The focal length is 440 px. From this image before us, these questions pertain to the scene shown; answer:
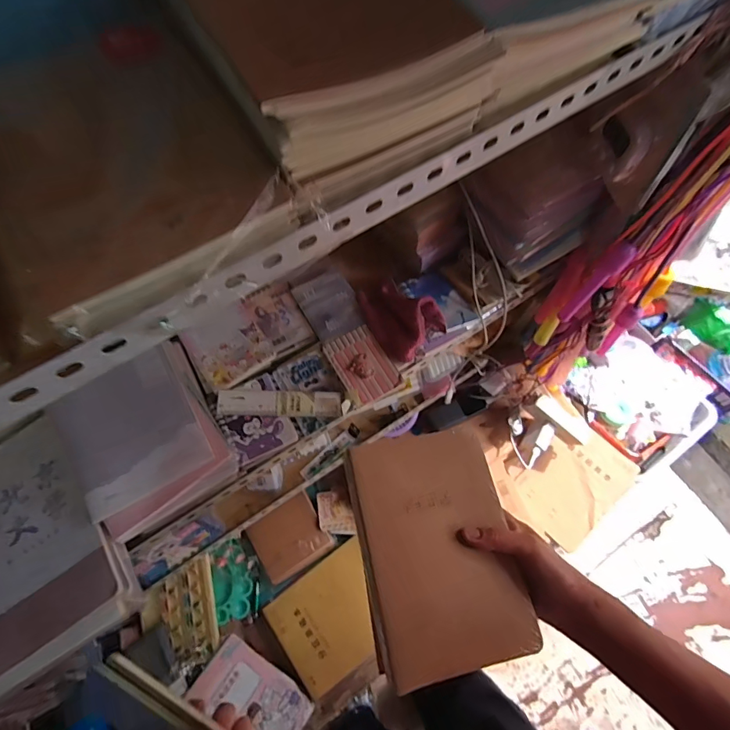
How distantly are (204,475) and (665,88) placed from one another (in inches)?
23.80

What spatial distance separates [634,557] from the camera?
1.28m

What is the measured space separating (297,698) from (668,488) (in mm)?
1204

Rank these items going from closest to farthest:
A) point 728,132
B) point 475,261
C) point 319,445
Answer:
1. point 728,132
2. point 475,261
3. point 319,445

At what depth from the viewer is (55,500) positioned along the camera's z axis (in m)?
0.51

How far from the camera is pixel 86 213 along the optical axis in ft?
0.82

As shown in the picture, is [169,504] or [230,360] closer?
[169,504]

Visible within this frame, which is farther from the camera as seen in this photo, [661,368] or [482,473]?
[661,368]

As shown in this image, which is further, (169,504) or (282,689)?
(282,689)

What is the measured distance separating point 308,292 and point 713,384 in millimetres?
1124

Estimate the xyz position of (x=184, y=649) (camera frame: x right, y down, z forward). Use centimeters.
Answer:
(-34.4, 54.2, 83.9)

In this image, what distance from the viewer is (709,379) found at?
45.72 inches

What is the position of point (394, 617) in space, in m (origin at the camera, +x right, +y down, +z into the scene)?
(0.026, 0.220, 0.383)

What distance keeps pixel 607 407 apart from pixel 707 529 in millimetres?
580

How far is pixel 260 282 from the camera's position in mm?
269

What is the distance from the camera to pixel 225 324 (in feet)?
2.02

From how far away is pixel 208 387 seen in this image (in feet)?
1.94

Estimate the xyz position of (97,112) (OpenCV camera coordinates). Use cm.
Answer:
(-16.8, -15.9, 27.8)

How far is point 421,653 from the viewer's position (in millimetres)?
373

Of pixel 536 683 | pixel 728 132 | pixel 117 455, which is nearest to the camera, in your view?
pixel 728 132

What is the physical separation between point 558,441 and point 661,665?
2.329ft

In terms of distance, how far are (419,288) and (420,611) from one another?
438mm

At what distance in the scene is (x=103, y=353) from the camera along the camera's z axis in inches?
9.56
